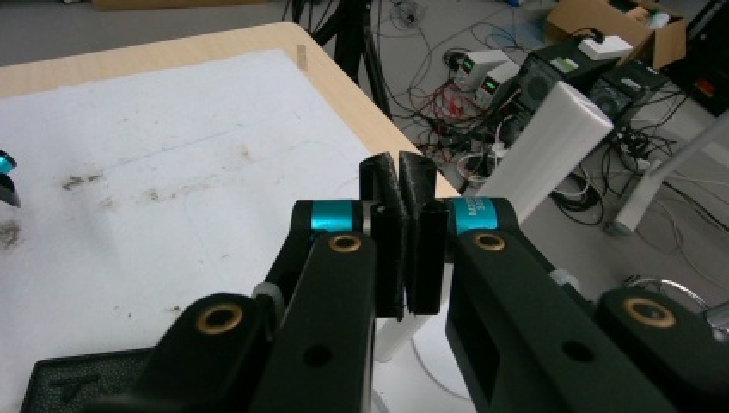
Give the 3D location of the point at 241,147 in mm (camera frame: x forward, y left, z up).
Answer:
(408, 134, 64)

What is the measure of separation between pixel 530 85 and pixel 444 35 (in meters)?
0.82

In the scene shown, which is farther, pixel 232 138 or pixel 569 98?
pixel 232 138

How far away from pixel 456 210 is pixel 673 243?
1681 mm

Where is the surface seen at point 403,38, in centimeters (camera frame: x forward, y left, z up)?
(188.5, -19.7, 84.5)

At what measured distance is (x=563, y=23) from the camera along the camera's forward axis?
199.2 centimetres

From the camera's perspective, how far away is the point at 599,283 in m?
1.17

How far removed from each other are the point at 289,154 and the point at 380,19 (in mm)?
1796

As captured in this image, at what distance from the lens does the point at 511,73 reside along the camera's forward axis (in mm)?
1548

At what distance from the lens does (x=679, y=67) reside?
203.2 cm

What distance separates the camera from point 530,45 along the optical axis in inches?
82.23

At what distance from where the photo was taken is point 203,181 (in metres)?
0.37

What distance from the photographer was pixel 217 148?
0.40 metres

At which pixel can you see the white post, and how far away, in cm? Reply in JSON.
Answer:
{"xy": [551, 143], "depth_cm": 10.7}

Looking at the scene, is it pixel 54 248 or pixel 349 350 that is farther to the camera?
pixel 54 248

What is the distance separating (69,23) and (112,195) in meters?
1.62

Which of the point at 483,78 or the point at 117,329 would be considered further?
the point at 483,78

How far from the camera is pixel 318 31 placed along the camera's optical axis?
4.311 feet
